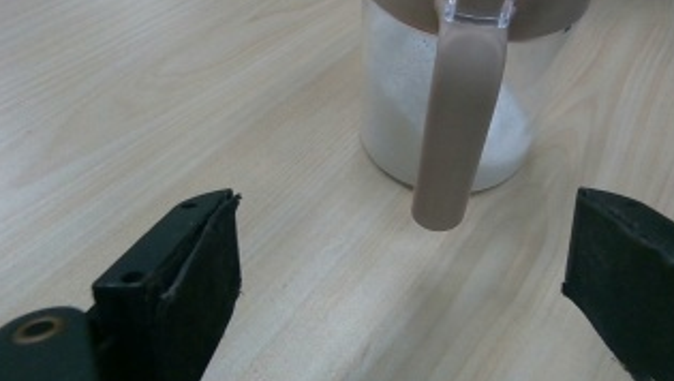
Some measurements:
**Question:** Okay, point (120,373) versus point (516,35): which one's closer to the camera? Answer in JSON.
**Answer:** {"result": "point (120,373)"}

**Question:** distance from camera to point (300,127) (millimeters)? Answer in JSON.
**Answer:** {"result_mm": 226}

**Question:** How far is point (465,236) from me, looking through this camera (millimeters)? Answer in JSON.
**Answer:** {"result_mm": 183}

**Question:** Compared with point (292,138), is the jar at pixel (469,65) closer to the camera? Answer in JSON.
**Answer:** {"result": true}

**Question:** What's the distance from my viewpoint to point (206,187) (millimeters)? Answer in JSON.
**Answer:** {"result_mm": 203}

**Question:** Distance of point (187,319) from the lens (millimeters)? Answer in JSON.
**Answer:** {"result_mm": 77}

